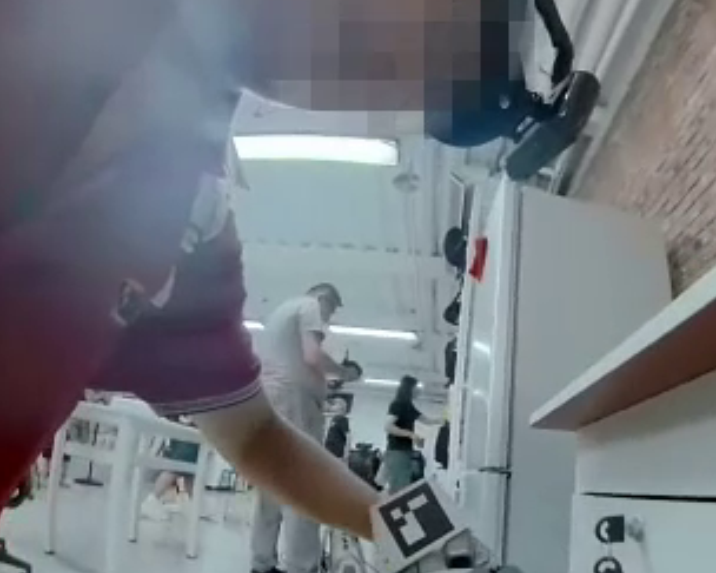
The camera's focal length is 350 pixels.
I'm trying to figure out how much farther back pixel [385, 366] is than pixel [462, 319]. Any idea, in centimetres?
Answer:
330.5 centimeters
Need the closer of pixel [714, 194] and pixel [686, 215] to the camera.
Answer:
pixel [714, 194]
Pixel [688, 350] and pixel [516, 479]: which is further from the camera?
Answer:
pixel [516, 479]
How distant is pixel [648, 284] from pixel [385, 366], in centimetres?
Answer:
417.3 centimeters
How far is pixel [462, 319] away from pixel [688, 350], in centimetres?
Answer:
140.7 centimeters
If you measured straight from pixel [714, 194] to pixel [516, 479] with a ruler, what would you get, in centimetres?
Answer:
100.6 centimeters
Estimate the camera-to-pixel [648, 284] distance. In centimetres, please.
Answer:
81.7 centimeters
